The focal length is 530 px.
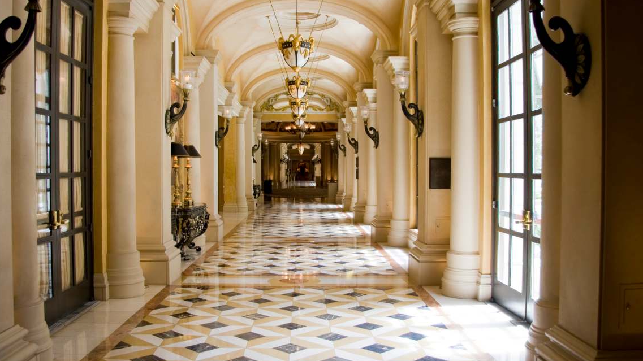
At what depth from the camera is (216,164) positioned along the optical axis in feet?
36.5

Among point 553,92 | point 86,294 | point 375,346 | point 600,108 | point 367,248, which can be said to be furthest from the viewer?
point 367,248

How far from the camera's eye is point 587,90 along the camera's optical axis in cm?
283

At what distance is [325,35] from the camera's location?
14.9 m

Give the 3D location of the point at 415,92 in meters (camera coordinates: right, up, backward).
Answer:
(1.57, 1.48, -9.07)

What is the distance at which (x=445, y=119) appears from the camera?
7.16 meters

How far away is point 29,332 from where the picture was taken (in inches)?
149

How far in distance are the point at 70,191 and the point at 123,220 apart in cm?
93

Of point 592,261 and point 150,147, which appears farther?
point 150,147

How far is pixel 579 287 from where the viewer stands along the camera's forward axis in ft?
9.52

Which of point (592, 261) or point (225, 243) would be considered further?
point (225, 243)

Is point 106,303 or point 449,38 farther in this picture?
point 449,38

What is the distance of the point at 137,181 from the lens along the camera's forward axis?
22.8 feet

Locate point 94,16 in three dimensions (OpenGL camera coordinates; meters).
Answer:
(-2.66, 1.93, -6.15)

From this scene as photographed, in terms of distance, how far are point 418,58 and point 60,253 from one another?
5245mm

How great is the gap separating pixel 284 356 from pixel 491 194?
3149 millimetres

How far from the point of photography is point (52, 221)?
464cm

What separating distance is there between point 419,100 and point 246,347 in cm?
441

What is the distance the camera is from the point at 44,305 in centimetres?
501

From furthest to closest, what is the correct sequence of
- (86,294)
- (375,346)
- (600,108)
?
(86,294)
(375,346)
(600,108)

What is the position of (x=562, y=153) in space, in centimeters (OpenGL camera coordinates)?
(138, 15, -314)

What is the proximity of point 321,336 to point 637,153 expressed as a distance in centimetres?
317

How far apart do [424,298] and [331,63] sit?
534 inches
